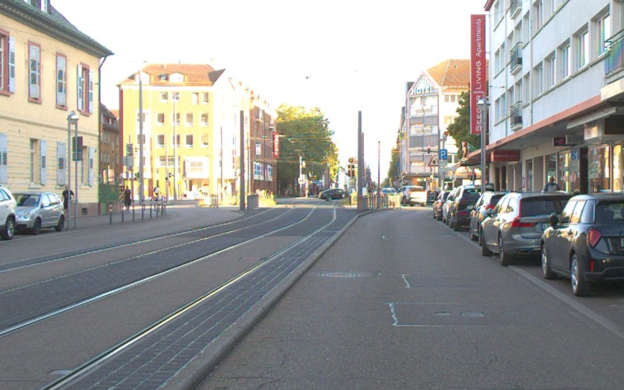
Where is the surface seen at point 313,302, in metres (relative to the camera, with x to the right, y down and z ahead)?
(0.03, 1.40, 12.48)

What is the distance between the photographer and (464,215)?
32.8 metres

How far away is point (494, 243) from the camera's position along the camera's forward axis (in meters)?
20.1

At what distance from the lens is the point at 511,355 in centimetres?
849

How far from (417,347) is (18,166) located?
117 feet

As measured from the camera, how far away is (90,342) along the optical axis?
893cm

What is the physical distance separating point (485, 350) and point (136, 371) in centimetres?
333

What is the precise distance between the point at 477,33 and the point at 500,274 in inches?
1748

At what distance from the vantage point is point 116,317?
10607 millimetres

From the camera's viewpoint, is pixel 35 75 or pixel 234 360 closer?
pixel 234 360

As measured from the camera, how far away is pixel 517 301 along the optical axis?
1244 cm

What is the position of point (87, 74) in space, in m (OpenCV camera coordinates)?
(-12.16, -6.30, 51.15)

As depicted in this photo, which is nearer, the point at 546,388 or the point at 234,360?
the point at 546,388

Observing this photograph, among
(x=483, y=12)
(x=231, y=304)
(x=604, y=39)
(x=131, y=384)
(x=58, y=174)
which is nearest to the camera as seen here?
(x=131, y=384)

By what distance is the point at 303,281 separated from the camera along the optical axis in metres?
15.3

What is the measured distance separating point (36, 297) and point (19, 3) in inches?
1213

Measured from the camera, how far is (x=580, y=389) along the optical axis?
23.0 feet

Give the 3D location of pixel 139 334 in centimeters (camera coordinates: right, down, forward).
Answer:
(-171, 133, 934)

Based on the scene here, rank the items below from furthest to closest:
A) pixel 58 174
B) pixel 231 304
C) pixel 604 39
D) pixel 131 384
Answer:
pixel 58 174
pixel 604 39
pixel 231 304
pixel 131 384

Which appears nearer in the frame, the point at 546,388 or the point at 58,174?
the point at 546,388

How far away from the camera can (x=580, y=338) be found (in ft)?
31.1

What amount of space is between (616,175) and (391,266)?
1133cm

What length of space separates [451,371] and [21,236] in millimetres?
27048
